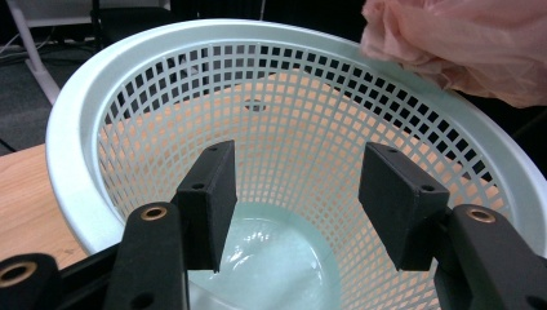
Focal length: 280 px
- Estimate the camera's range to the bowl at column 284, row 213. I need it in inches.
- Roughly 13.3 in.
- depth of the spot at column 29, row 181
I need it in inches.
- Close to 15.1 in.
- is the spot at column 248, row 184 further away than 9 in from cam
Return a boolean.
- True
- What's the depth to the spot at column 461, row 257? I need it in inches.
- Estimated at 2.5 in.
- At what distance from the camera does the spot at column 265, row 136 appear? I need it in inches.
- About 11.9 in.
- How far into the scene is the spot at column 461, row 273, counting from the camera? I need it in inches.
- Approximately 2.6 in.
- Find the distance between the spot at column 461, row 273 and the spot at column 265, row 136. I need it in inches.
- About 9.7 in apart.
